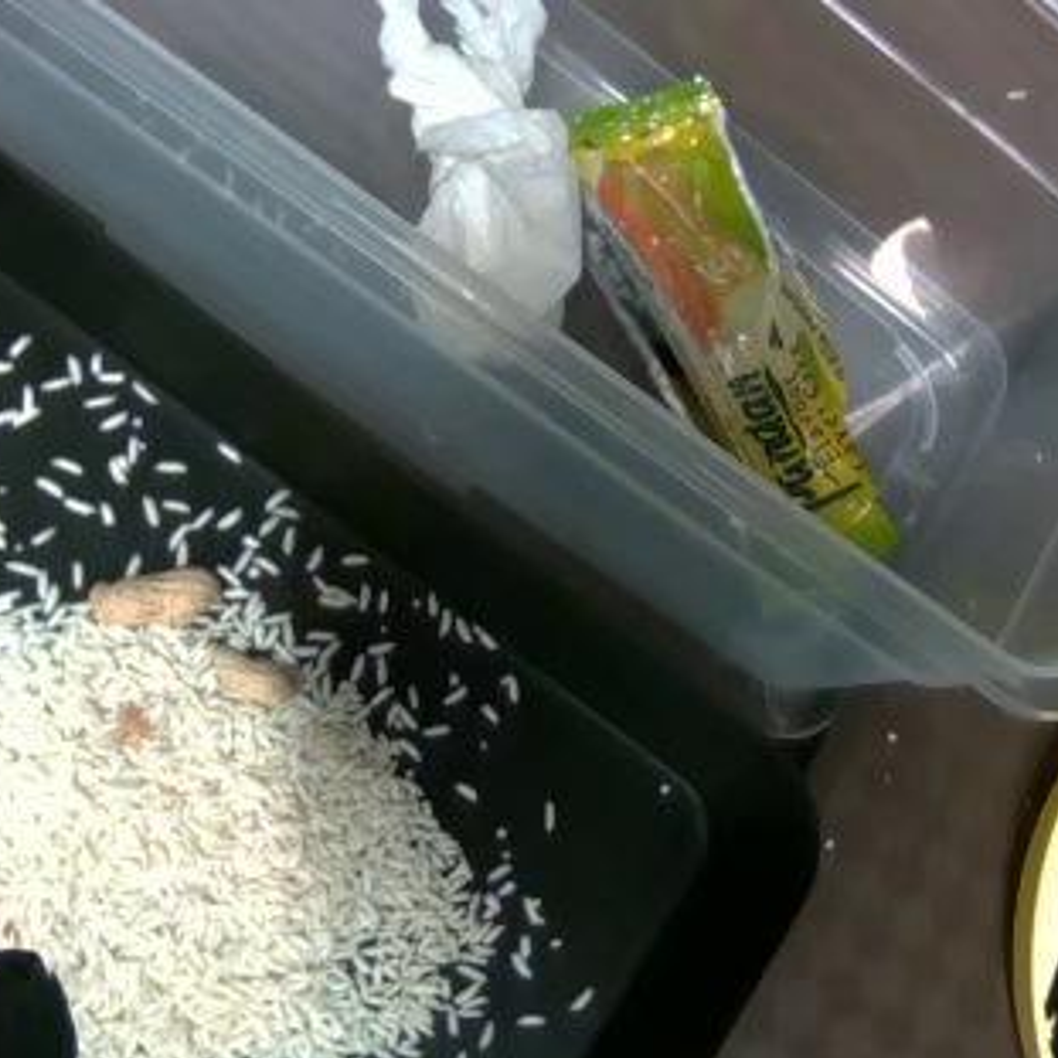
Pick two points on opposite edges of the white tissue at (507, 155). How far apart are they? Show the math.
Physical size ≈ 3.3 cm
Edge pixels: (433, 170), (567, 143)
Size in the image = √((567 - 433)² + (170 - 143)²) = 137 px
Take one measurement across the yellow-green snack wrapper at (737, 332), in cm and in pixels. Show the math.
Physical size ≈ 4.4 cm
Edge pixels: (655, 372), (811, 297)
Size in the image = √((811 - 655)² + (372 - 297)²) = 173 px
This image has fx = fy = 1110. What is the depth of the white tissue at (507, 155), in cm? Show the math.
Distance = focal length · physical size / size in the image = 1110 · 3.3 / 137 = 26.7 cm
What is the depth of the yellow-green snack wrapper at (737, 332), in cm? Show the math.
Distance = focal length · physical size / size in the image = 1110 · 4.4 / 173 = 28.2 cm
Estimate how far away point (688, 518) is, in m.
0.20
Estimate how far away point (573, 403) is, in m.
0.19
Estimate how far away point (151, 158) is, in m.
0.20
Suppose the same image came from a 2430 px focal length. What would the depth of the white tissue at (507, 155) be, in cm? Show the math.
Distance = focal length · physical size / size in the image = 2430 · 3.3 / 137 = 58.5 cm
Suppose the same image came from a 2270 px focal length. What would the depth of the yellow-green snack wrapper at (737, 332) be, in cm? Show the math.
Distance = focal length · physical size / size in the image = 2270 · 4.4 / 173 = 57.7 cm
